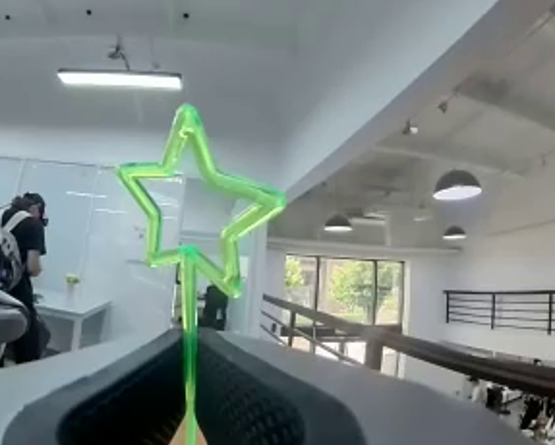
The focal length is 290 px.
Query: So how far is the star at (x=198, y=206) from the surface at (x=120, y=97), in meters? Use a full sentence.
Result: A string stretched from the star at (x=198, y=206) to the surface at (x=120, y=97) would measure 2.24 meters.
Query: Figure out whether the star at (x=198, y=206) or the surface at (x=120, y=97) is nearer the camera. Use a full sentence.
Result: Of the surface at (x=120, y=97) and the star at (x=198, y=206), the lower depth value goes to the surface at (x=120, y=97).
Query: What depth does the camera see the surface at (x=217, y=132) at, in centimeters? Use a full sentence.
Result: From the lens, the surface at (x=217, y=132) is about 352 centimeters away.
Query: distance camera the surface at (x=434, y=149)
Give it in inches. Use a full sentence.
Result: In camera coordinates, the surface at (x=434, y=149) has a depth of 192 inches.
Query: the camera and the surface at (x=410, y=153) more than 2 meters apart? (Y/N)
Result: Y
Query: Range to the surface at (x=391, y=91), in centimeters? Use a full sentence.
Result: The estimated depth of the surface at (x=391, y=91) from the camera is 145 centimeters.
